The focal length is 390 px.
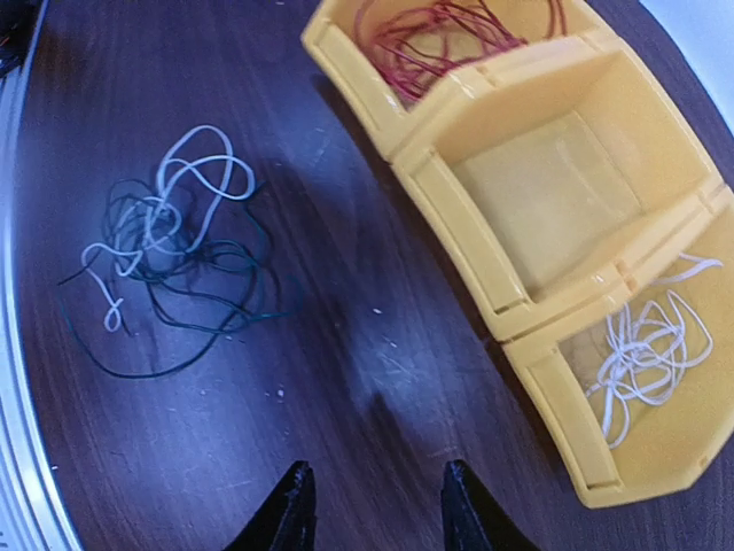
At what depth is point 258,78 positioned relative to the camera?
0.265 m

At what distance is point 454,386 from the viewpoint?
0.221 m

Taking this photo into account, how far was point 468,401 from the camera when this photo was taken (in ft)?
0.720

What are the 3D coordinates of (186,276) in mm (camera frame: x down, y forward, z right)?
(2, 231, -120)

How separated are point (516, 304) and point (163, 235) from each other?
223 mm

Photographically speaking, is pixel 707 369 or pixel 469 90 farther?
pixel 707 369

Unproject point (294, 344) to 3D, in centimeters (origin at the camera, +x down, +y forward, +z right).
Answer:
(4.2, 22.4, -4.6)

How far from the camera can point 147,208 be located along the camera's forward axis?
23.8 centimetres

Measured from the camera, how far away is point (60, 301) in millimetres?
224

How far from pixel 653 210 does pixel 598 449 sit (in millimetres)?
175

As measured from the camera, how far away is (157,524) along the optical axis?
7.67 inches

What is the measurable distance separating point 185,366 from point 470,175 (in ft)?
0.725

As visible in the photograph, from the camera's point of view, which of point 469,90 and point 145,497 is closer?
point 469,90

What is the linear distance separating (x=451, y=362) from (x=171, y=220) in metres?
0.203

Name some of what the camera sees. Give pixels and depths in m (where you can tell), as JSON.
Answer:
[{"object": "yellow plastic three-compartment bin", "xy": [459, 218], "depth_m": 0.201}, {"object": "thin white cable", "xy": [642, 356]}, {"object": "dark brown wooden table", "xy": [344, 390], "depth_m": 0.219}]

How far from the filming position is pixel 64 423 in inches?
8.09

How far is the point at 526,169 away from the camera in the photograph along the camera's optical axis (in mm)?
249

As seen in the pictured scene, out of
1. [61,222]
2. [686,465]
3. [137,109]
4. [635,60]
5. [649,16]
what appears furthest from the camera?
[649,16]
